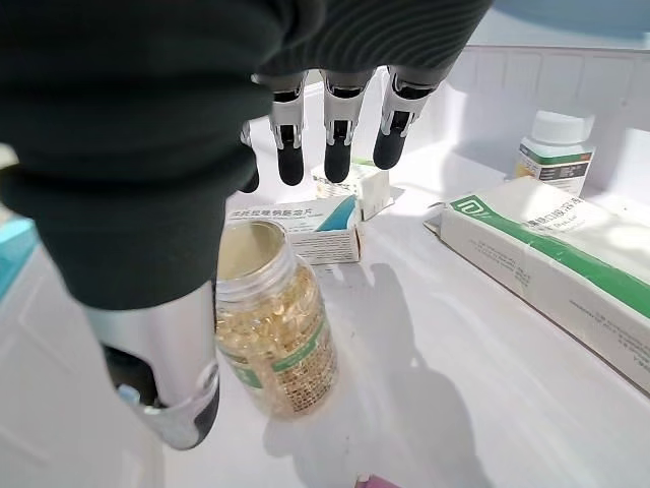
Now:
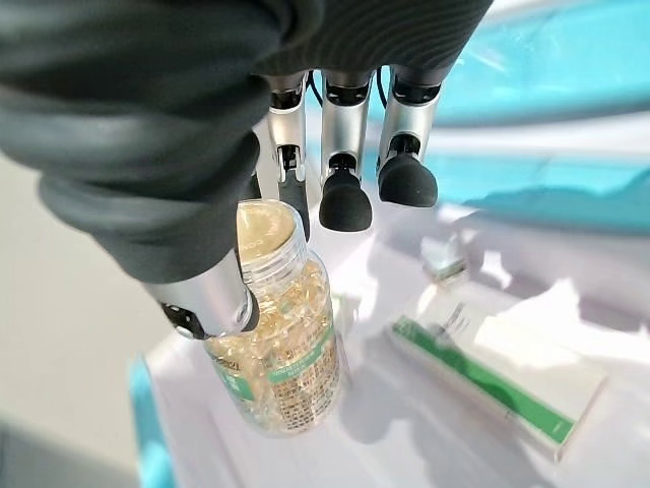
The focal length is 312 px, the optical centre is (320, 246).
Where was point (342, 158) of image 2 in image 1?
moved
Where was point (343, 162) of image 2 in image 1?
moved
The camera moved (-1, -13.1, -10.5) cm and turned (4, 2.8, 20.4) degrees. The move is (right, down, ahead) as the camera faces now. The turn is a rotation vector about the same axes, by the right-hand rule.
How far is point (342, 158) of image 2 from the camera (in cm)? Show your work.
In image 1: it moved, so can't triangulate
Depth by eye ≈ 13.8 cm
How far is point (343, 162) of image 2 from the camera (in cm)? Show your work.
In image 1: it moved, so can't triangulate
Depth by eye ≈ 13.9 cm
